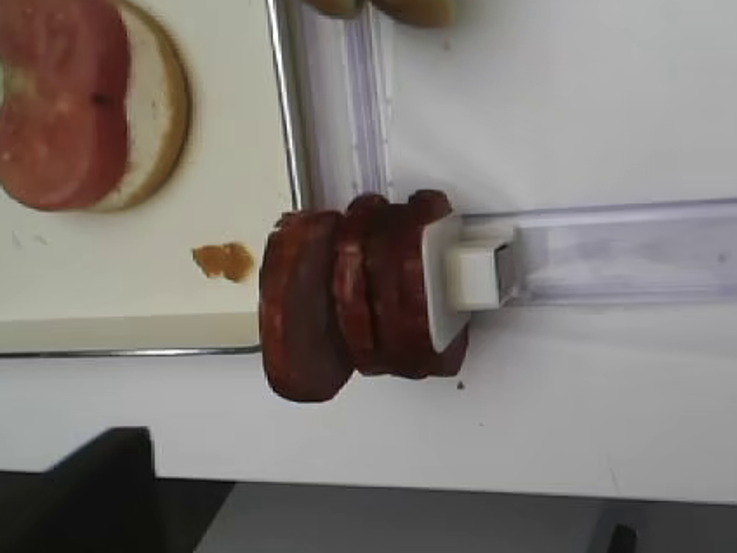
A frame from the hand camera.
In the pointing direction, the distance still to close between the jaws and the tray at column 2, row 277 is 0.239 meters.
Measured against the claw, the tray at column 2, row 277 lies left.
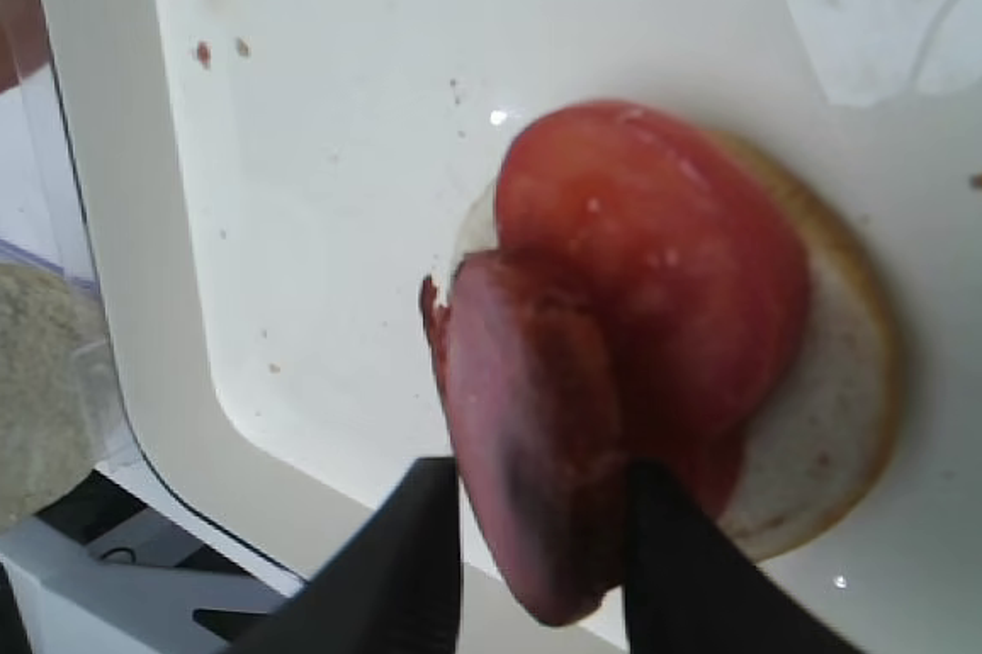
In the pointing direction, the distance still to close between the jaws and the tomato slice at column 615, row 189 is 0.024 meters.
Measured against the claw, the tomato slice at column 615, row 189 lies right.
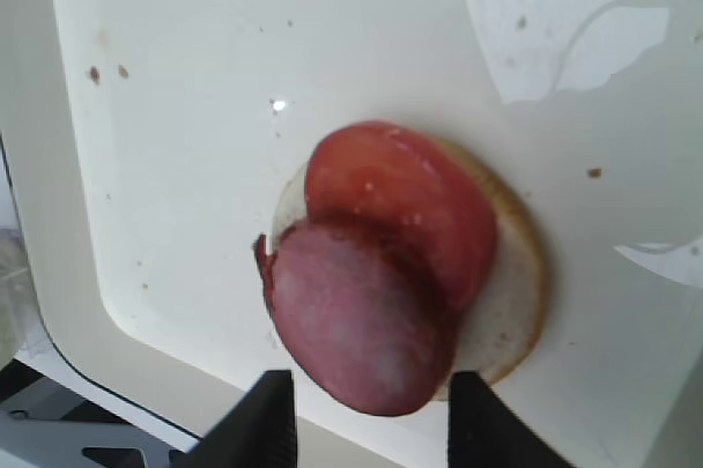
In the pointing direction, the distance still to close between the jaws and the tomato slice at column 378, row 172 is 0.038 meters.
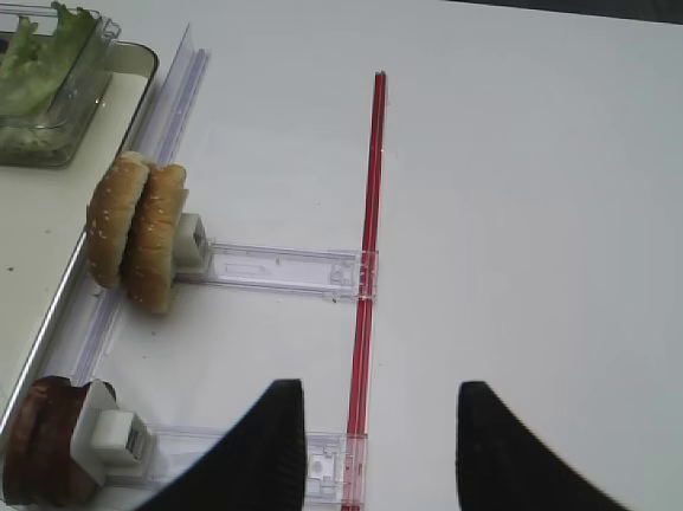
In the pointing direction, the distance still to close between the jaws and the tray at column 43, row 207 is 0.300 meters.
